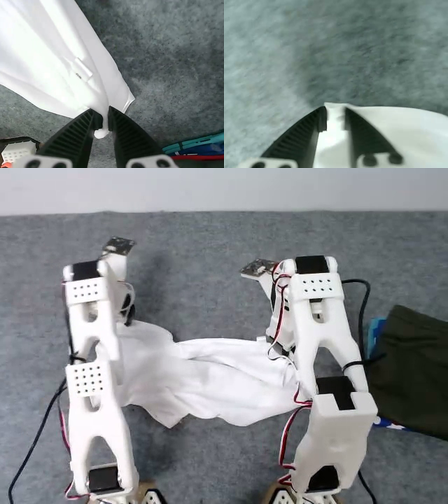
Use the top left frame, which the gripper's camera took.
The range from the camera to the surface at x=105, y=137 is 23 cm.
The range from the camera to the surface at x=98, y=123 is 12 cm.
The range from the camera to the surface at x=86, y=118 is 11 cm.
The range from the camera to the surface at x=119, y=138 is 9 cm.
